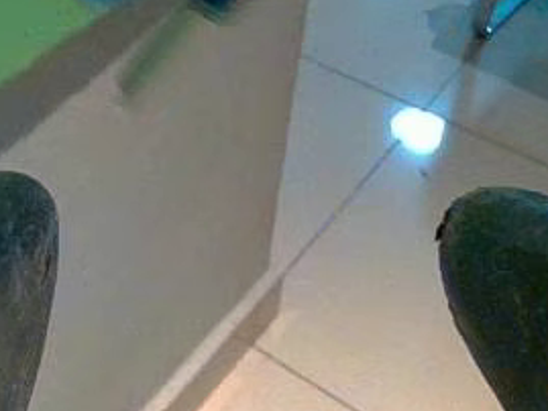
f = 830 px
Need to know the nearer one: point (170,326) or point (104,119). Point (104,119)
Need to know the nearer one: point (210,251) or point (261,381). Point (210,251)
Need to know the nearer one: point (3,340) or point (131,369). Point (3,340)
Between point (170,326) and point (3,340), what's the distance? Roughly 763 millimeters
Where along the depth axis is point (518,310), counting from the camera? Roughly 90 millimeters
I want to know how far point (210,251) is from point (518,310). Roughly 748 millimeters
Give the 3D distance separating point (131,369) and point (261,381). Roughly 228 millimeters
